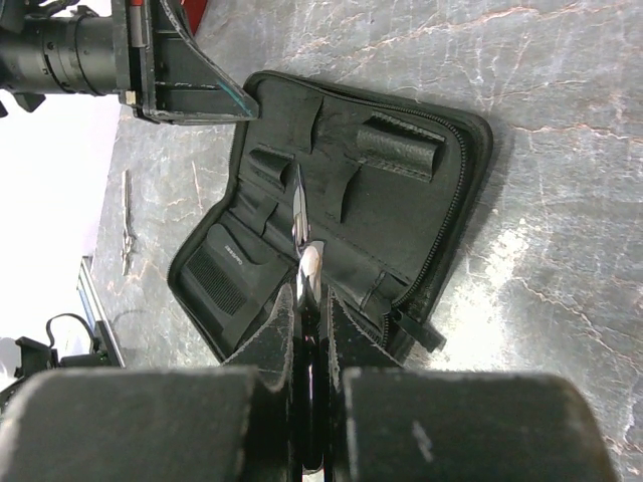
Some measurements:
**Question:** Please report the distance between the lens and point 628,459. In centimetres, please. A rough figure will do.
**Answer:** approx. 15 centimetres

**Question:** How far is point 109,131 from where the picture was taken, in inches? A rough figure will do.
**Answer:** approx. 29 inches

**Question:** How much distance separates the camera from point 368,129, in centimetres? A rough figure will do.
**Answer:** approx. 24 centimetres

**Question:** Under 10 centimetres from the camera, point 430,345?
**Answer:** no

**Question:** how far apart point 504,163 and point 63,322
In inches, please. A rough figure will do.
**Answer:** approx. 38 inches

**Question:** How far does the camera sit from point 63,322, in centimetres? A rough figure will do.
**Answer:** approx. 87 centimetres

